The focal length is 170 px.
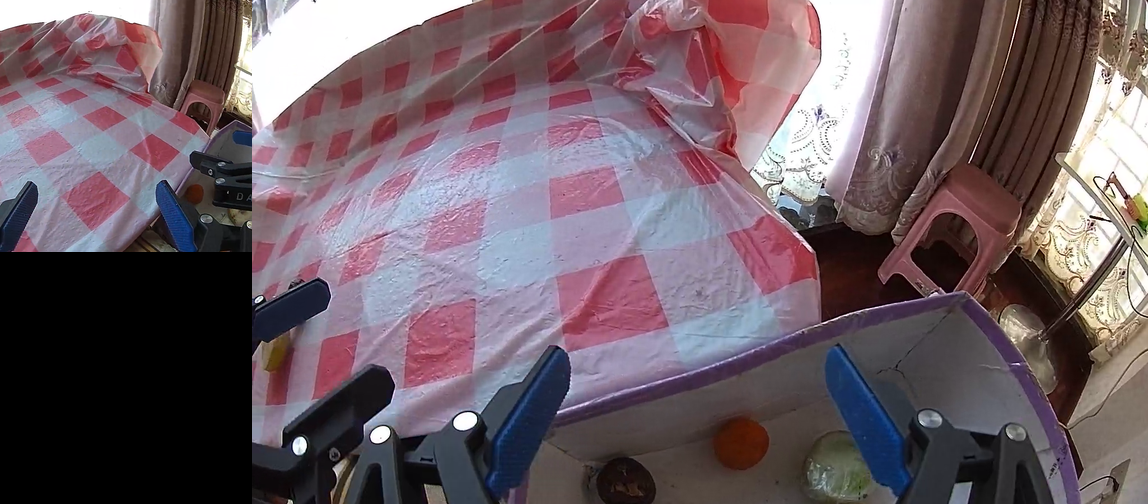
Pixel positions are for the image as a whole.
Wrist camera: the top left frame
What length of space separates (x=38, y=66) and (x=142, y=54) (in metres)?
0.299

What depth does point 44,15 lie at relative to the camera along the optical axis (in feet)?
1.756

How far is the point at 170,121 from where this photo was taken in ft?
1.026

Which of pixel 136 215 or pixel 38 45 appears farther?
pixel 38 45

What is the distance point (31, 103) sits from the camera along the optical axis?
0.323 metres

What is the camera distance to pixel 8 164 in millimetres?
193

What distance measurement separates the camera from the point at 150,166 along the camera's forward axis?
22.3cm

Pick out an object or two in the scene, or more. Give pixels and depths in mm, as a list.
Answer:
- red-and-white checked plastic cloth [40,132]: 254 mm

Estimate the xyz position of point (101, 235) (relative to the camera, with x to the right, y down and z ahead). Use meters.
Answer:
(-0.020, 0.105, 0.142)

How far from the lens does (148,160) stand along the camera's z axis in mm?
231

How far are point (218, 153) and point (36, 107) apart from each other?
43.8cm

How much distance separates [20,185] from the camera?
0.171m

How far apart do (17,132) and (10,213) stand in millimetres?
221

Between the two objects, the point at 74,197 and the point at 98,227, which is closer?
the point at 98,227

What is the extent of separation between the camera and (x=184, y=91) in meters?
1.119

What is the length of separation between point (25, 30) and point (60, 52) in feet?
0.605

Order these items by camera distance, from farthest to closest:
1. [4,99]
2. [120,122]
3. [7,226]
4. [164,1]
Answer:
[164,1] > [4,99] > [120,122] > [7,226]

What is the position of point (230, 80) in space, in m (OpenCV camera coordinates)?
(0.937, -0.410, 1.296)
